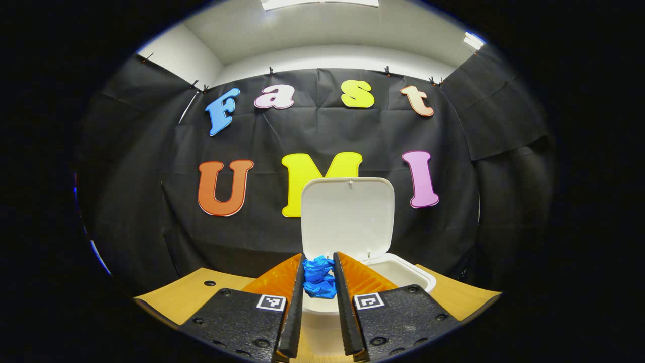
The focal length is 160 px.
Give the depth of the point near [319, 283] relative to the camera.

10.5 centimeters.

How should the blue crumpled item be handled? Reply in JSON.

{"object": "blue crumpled item", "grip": "gentle pinch between both fingers", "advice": "It looks soft, so keep a steady hold and avoid snagging it on edges."}

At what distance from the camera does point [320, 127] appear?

68.7 centimeters.

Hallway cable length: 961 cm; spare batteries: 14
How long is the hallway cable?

961 cm

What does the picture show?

A gripper with orange and black fingers is at a crumpled blue item, in front of a white container with its lid open.

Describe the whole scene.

A fisheye view shows a two-fingered gripper over a light wooden table, with a crumpled blue item between its fingers and an open white container beyond. Behind the table, black cloth hangs with large colourful letters spelling "Fast UMI". A pale wall and ceiling lights are visible above.

